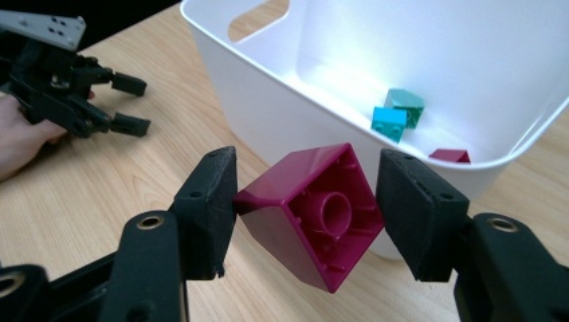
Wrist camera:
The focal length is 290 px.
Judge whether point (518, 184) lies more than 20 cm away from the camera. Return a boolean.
true

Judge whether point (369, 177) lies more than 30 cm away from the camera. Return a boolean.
false

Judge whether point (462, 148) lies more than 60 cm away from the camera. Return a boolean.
false

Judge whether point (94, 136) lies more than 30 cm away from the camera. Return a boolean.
true

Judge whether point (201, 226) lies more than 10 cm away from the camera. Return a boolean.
false

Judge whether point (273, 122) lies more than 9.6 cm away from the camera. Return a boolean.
true

